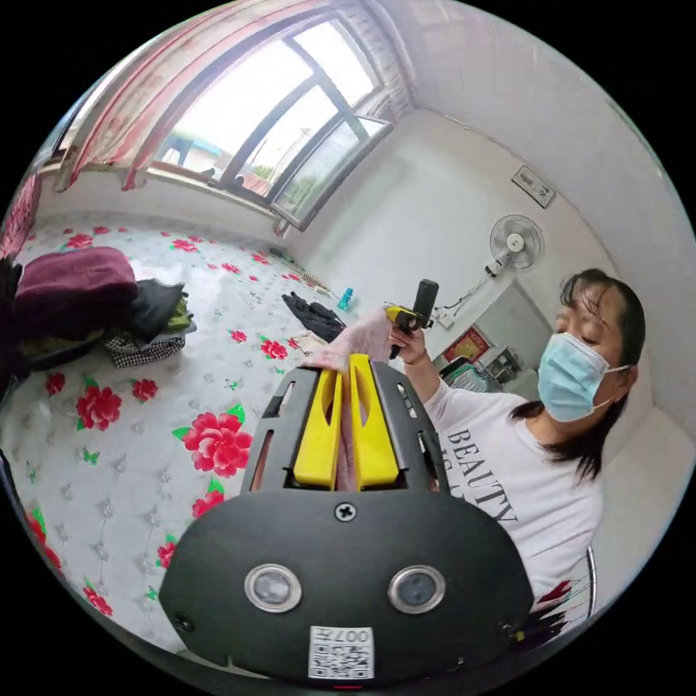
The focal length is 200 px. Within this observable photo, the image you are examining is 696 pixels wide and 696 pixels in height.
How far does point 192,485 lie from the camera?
33.3 cm

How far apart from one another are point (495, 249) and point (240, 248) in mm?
2212

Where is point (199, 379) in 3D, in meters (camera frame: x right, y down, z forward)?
(-0.494, 0.082, 0.551)

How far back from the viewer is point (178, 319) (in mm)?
478

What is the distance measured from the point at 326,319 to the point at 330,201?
4.702ft

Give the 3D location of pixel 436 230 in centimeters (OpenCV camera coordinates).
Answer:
(76.4, -111.6, 155.0)

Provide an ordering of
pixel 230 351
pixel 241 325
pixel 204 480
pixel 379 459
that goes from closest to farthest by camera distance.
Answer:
pixel 379 459 → pixel 204 480 → pixel 230 351 → pixel 241 325

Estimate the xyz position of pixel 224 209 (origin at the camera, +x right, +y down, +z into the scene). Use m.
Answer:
(-1.055, -1.204, 1.244)

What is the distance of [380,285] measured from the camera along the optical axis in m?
1.895

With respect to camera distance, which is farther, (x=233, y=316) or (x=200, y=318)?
(x=233, y=316)

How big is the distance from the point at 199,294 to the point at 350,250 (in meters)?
1.519

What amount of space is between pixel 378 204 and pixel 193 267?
5.563ft

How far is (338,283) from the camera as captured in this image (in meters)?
2.054

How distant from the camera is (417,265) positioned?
67.30 inches

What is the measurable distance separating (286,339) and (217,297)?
17.03 inches

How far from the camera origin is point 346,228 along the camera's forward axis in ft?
6.088

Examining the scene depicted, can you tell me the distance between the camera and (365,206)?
1.722 meters

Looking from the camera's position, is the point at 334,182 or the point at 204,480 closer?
the point at 204,480

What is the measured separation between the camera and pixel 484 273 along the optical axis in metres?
1.489

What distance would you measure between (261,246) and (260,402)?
1.881 meters

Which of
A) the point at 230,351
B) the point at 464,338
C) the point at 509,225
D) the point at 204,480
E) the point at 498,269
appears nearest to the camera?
the point at 204,480

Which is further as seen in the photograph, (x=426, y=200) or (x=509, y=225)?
(x=426, y=200)

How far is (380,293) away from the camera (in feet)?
6.290
